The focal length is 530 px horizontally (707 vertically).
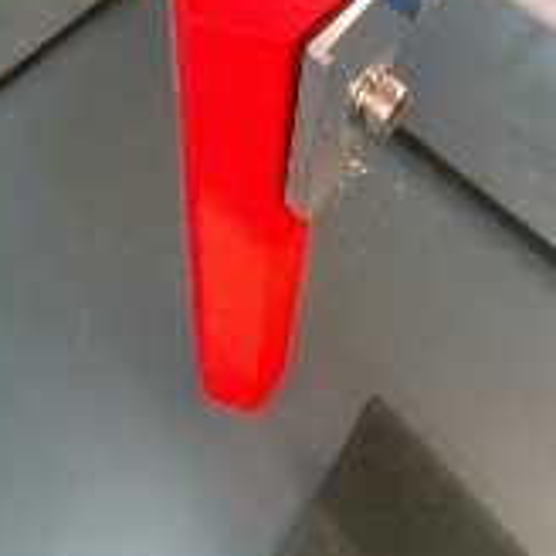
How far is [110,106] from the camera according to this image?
298 millimetres

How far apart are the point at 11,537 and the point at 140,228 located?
4.69 inches

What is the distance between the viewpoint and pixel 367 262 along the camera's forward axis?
268 millimetres

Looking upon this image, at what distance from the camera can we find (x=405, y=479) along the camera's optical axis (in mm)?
195

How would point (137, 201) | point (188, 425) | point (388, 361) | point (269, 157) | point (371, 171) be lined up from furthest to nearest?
point (371, 171)
point (137, 201)
point (388, 361)
point (188, 425)
point (269, 157)

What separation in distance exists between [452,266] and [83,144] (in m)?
0.201

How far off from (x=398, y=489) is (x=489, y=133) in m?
0.150

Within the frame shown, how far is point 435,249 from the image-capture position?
274mm

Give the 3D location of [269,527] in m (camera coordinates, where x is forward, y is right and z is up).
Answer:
(0.213, -0.004, -0.073)

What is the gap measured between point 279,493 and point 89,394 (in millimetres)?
87

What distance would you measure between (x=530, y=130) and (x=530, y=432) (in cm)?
10.7

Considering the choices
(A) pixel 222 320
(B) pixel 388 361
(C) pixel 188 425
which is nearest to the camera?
(A) pixel 222 320

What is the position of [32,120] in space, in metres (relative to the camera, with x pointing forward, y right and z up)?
(0.289, -0.142, 0.068)

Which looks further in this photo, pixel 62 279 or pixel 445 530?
pixel 62 279

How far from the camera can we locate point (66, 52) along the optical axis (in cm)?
31.4

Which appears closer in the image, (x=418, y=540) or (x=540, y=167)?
(x=418, y=540)

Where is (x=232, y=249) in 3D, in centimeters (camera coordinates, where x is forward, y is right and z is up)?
(15.6, -1.4, 0.6)

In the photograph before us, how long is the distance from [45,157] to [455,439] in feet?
0.752

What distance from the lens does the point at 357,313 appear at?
0.255m

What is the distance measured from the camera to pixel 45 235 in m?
0.258

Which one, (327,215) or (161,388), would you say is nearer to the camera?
(161,388)

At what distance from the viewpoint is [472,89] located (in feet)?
0.909

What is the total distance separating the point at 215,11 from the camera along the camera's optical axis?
0.370 feet
